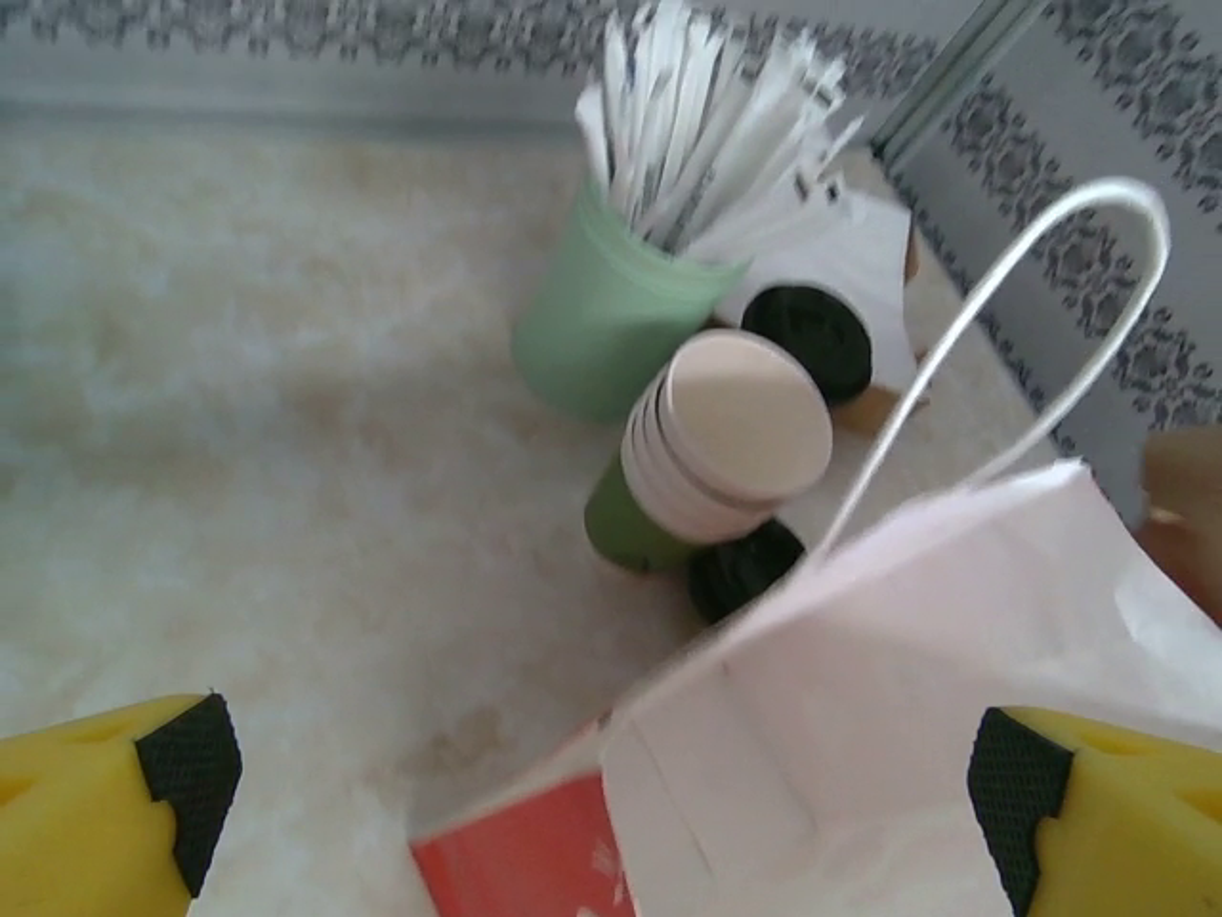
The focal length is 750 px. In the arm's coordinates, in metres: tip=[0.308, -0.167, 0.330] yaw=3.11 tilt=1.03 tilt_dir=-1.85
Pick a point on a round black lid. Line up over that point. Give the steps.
Round black lid: at (808, 323)
Spot straight below the gripper: (344, 853)
Error right in the picture ≈ 0.208 m
Error up in the picture ≈ 0.286 m
Picture right, in the arm's axes = (cos(yaw), sin(yaw)) = (cos(3.11), sin(3.11)) = (-1.000, 0.032)
Picture up, in the arm's axes = (-sin(yaw), cos(yaw)) = (-0.032, -1.000)
Move = error right × picture right + error up × picture up = 0.208 × (-1.000, 0.032) + 0.286 × (-0.032, -1.000) = (-0.217, -0.279) m
Goal = tip + move = (0.308, -0.167) + (-0.217, -0.279) = (0.091, -0.446) m
Length of the move = √((-0.217)² + (-0.279)²) = 0.353 m
Already lined up (within 0.02 m)? 0.353 ≥ 0.02, so no
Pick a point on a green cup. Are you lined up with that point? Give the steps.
Green cup: at (617, 304)
Spot straight below the gripper: (344, 853)
Error right in the picture ≈ 0.088 m
Error up in the picture ≈ 0.268 m
Picture right, in the arm's axes = (cos(yaw), sin(yaw)) = (cos(3.11), sin(3.11)) = (-1.000, 0.032)
Picture up, in the arm's axes = (-sin(yaw), cos(yaw)) = (-0.032, -1.000)
Move = error right × picture right + error up × picture up = 0.088 × (-1.000, 0.032) + 0.268 × (-0.032, -1.000) = (-0.097, -0.265) m
Goal = tip + move = (0.308, -0.167) + (-0.097, -0.265) = (0.211, -0.432) m
Length of the move = √((-0.097)² + (-0.265)²) = 0.282 m
Lined up (within 0.02 m)? 0.282 ≥ 0.02, so no
